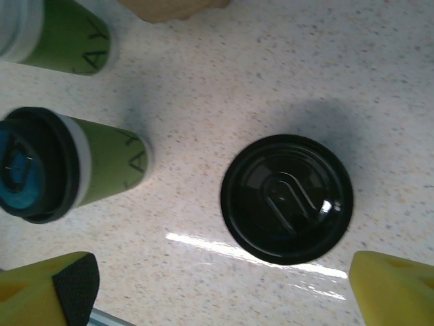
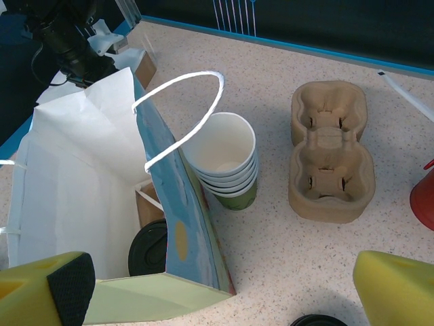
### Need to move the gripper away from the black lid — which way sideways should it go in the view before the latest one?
right

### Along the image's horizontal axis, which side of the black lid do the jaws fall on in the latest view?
right

